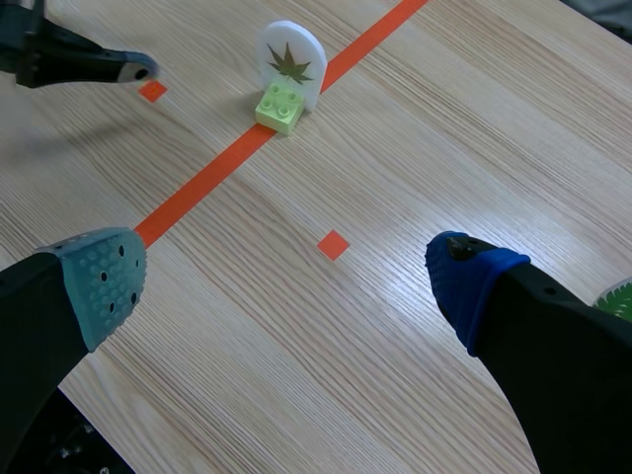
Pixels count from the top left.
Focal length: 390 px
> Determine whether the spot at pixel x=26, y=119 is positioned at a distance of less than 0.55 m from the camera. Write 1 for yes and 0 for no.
1
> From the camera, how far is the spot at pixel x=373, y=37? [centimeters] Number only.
39.0
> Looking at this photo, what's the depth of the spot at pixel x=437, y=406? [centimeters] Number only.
28.2
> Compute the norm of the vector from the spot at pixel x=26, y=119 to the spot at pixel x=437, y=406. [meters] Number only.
0.409
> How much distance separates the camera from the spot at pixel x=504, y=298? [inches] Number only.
3.4
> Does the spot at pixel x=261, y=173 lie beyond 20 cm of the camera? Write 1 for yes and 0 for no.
1
